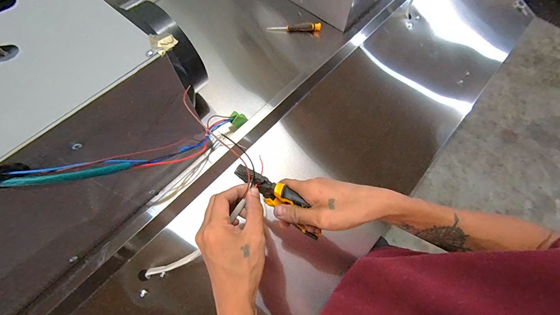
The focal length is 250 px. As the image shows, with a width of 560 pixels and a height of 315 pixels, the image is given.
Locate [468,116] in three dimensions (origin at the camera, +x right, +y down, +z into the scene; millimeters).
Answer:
(1362, -294, 1788)

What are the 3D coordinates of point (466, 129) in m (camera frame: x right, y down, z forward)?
(1.327, -0.197, 1.755)

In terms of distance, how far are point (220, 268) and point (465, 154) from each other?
1935mm

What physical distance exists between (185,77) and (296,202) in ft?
0.842

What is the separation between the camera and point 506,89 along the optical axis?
1871mm

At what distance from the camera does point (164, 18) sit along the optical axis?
35.7cm

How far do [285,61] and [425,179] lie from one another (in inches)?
49.51

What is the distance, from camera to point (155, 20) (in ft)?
1.161

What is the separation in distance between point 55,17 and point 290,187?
13.62 inches

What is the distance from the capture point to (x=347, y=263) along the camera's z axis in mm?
704

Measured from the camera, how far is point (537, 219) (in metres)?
1.536

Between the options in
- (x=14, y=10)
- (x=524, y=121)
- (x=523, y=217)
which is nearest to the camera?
(x=14, y=10)

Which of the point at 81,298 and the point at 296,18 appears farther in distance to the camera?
the point at 296,18

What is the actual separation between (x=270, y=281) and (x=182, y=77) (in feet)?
1.802

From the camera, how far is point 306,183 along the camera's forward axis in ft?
1.059

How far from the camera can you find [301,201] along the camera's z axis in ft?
1.080

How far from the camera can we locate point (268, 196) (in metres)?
0.346

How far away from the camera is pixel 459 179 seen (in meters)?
1.592

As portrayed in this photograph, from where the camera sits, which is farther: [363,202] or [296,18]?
[296,18]

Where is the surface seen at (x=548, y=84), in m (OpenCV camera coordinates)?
(2.120, -0.581, 1.953)

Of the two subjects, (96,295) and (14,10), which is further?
(96,295)

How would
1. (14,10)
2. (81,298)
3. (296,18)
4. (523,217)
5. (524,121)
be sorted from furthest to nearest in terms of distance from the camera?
1. (524,121)
2. (523,217)
3. (296,18)
4. (81,298)
5. (14,10)

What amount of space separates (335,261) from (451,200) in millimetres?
1200
